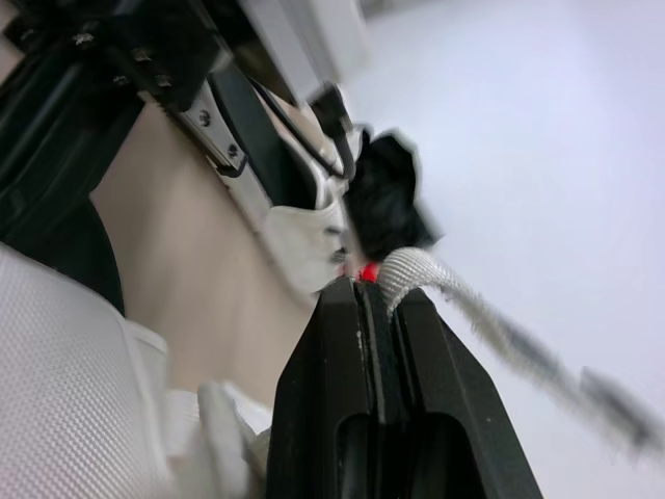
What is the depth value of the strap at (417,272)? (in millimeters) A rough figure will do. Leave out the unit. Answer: 80
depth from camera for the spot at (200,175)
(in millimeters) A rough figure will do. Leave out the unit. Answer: 265
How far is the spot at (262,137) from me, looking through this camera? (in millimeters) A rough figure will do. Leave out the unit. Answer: 298
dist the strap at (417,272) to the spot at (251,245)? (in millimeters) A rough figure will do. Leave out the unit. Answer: 253
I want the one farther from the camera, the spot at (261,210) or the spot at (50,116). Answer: spot at (261,210)
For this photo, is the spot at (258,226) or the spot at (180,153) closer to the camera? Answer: spot at (180,153)
